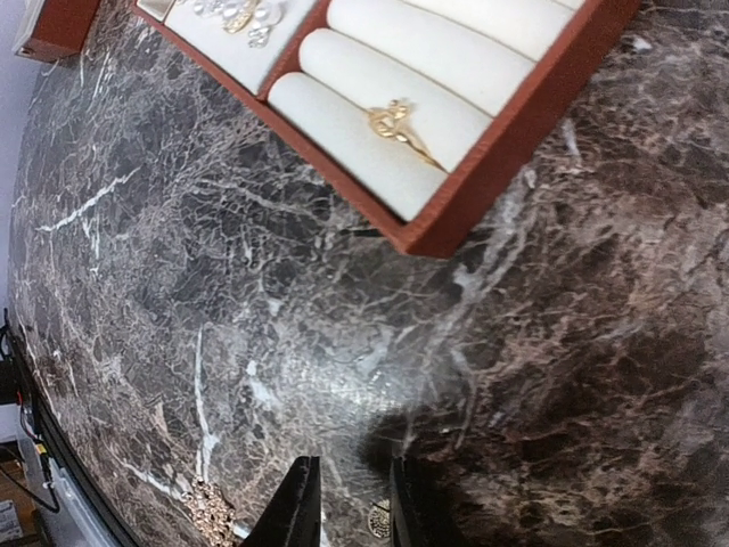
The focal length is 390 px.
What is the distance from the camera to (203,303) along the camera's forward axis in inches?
5.58

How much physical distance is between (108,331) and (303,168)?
6.53 inches

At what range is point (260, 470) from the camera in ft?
0.414

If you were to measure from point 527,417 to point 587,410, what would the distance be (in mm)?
14

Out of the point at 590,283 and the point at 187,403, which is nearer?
the point at 590,283

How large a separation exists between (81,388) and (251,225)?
0.738ft

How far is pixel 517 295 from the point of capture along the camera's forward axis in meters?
0.081

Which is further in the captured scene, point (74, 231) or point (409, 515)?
point (74, 231)

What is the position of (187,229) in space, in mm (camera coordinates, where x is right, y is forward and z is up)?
(-67, 148, 18)

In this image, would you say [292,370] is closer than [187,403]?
Yes

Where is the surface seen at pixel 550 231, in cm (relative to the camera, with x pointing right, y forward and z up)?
(4.3, 7.7, 0.9)

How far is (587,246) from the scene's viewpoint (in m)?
0.073

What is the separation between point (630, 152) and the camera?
0.067m

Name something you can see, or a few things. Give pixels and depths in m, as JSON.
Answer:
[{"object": "table", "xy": [148, 285], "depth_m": 0.166}, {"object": "tray", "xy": [519, 131], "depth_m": 0.066}]

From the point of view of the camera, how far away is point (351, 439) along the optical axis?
0.345 feet

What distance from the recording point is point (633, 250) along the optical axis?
67mm

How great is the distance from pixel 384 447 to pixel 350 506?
0.026 metres

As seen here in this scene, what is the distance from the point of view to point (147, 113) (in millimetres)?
175
